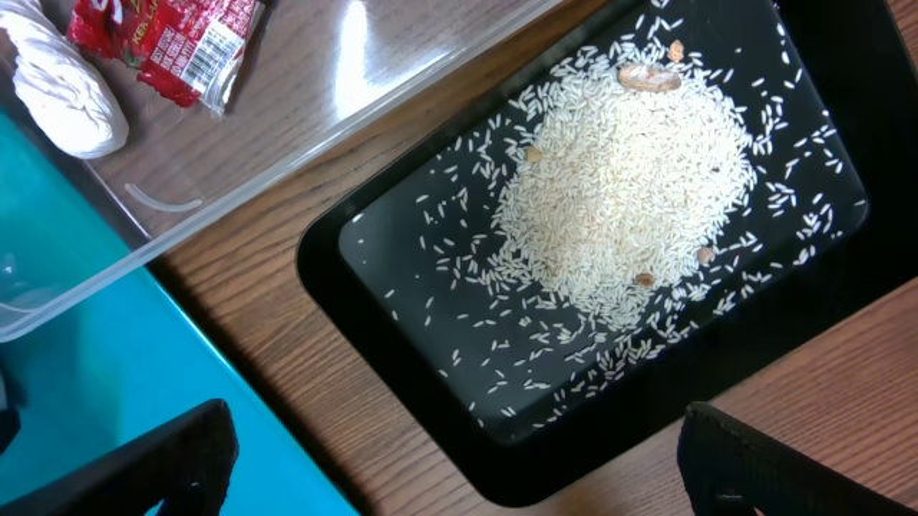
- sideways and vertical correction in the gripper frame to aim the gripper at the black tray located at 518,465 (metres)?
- 0.036 m to the right, then 0.152 m down
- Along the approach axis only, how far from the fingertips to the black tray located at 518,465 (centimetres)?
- 12.4 cm
